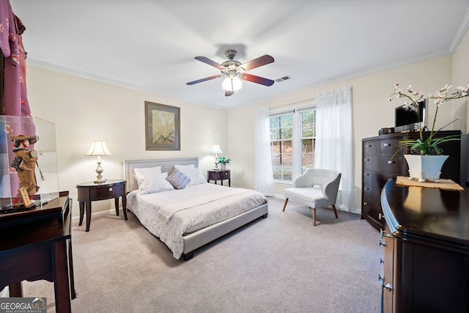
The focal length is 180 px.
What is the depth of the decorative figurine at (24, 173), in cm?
97.4
